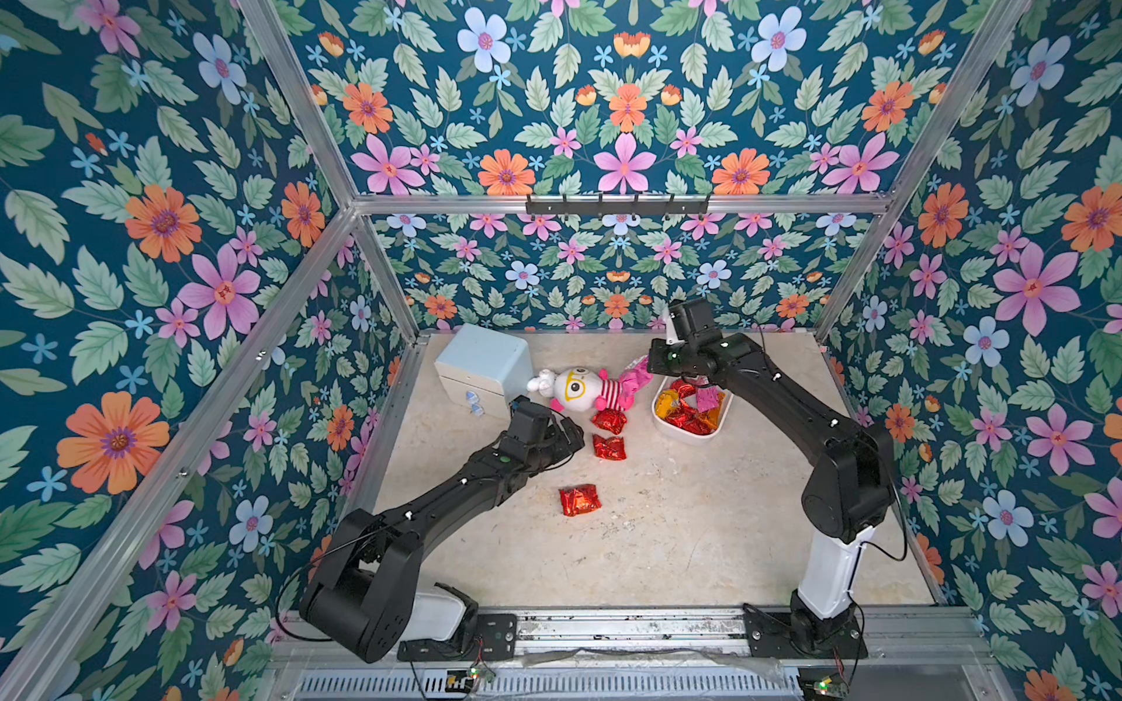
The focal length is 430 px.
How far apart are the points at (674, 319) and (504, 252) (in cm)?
54.0
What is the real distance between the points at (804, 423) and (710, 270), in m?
0.664
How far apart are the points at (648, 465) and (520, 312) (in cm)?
56.2
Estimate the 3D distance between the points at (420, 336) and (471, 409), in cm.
36.4
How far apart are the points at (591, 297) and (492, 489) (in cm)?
70.2
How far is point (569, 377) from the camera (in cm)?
102.3
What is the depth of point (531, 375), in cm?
107.3
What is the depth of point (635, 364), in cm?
91.1
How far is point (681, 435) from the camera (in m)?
0.950
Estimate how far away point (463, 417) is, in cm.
105.2
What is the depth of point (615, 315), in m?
1.238
